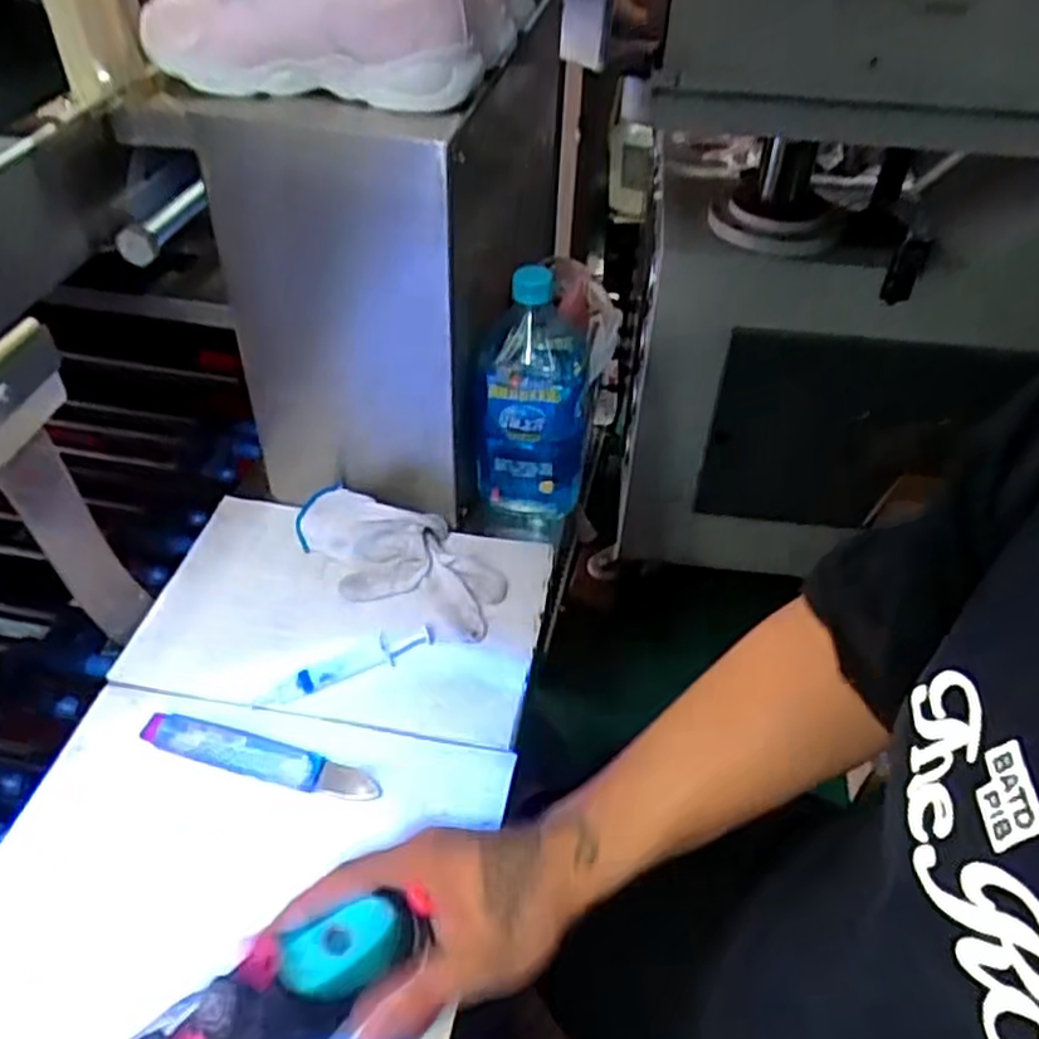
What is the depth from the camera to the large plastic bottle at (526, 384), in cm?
69.1
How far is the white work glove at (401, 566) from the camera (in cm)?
66.3
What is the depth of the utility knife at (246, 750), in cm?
55.3
